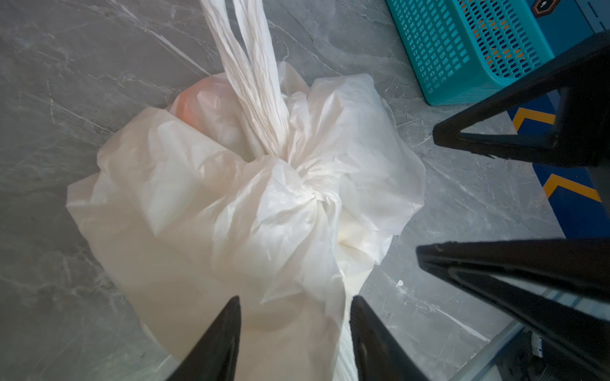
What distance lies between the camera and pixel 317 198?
107mm

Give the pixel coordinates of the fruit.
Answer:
(194,103)

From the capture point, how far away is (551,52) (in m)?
0.393

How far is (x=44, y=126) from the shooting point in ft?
0.628

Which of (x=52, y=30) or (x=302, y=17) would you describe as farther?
(x=302, y=17)

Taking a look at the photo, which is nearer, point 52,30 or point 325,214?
point 325,214

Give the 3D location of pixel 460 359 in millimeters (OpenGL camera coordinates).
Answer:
(219, -218, -287)

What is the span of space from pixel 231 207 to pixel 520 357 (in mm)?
481

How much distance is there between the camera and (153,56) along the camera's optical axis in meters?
0.242

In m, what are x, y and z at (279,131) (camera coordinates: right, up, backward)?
(-0.010, 0.028, -0.116)

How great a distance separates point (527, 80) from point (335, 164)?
11.1 centimetres

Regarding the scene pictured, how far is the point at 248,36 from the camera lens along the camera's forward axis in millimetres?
110

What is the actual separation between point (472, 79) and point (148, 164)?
1.334 feet

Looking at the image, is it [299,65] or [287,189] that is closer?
[287,189]

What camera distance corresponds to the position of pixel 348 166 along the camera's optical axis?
0.119m

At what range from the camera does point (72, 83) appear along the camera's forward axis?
207 mm

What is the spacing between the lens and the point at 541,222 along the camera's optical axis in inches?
17.31

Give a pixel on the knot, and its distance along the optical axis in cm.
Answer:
(310, 184), 10.8 cm

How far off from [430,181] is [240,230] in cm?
35.6
